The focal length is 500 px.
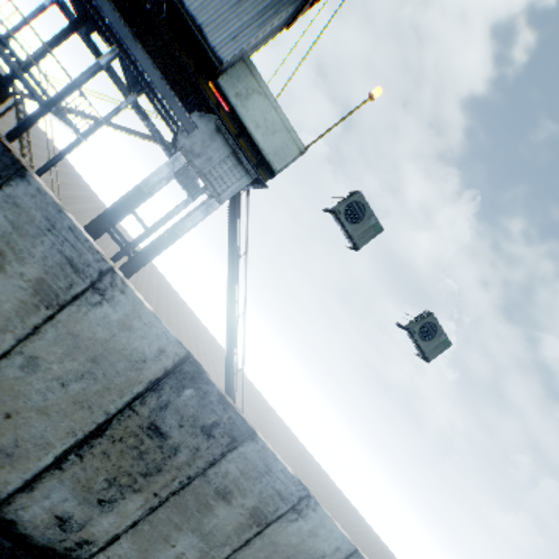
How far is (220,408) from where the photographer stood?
5690 millimetres

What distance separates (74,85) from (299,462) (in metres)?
33.8

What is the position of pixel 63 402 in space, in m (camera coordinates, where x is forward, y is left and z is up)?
(5.28, 2.38, -1.36)

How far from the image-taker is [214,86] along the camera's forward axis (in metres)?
9.83

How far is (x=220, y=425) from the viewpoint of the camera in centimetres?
572

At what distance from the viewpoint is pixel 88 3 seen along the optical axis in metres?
10.4

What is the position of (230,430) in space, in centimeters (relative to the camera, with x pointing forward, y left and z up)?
(576, 60, -182)

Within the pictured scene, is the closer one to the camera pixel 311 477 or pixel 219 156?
pixel 219 156

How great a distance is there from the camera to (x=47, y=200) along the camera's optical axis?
16.4 ft

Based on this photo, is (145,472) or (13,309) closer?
(13,309)

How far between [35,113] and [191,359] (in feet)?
28.0

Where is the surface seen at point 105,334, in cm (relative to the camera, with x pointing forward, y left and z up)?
(529, 187, -62)

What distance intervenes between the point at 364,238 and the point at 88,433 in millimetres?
5761

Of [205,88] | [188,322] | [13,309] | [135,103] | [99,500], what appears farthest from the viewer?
[188,322]

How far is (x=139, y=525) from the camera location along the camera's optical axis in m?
5.68

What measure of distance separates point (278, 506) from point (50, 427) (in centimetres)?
294

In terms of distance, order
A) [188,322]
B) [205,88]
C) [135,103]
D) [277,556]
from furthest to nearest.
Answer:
[188,322] > [135,103] > [205,88] > [277,556]

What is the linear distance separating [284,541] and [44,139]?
40.6 m

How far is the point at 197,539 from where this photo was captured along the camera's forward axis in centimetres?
588

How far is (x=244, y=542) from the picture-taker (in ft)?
19.8

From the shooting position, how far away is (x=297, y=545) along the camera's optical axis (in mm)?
6207

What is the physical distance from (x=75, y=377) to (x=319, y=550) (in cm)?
393

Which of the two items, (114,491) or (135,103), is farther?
(135,103)
